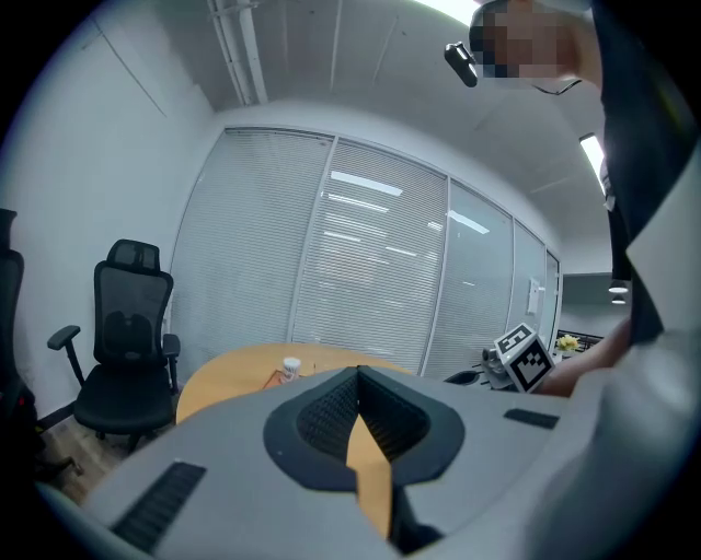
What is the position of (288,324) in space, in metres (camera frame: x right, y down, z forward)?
(-0.429, 0.300, 1.069)

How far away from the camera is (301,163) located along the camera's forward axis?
43.20 inches

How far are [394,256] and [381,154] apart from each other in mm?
896

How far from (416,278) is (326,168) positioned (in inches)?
42.82

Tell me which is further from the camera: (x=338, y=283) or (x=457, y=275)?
(x=457, y=275)

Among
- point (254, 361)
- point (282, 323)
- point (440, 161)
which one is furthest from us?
point (440, 161)

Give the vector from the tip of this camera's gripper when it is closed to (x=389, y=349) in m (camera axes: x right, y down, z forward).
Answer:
(0.278, 0.468, 1.066)

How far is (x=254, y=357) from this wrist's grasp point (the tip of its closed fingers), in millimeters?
772

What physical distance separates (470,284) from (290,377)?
1.55 meters

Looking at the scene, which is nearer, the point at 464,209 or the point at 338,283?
the point at 338,283

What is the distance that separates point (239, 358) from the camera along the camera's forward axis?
0.61 metres

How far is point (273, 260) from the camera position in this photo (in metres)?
1.06

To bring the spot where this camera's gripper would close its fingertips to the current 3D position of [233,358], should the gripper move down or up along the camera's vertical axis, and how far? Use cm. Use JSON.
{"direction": "down", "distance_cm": 28.5}

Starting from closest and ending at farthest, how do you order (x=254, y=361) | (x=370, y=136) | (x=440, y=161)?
(x=254, y=361), (x=370, y=136), (x=440, y=161)

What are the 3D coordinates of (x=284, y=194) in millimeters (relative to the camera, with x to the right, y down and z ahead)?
(-489, -633, 1076)

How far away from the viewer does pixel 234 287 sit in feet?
3.33

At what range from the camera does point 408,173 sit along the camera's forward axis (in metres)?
1.22

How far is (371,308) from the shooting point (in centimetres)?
115.8

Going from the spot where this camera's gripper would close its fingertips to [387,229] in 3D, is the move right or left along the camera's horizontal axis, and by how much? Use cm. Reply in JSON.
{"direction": "right", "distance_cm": 25.8}

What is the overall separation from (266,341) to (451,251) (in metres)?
1.62

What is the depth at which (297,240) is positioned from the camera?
1.09m

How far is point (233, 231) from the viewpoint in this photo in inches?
39.96

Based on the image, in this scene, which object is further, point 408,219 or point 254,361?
point 408,219

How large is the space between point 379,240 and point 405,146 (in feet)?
3.29

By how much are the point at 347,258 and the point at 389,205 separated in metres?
0.54

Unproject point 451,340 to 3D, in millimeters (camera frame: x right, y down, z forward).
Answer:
(875, 526, 1266)

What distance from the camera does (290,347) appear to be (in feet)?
2.90
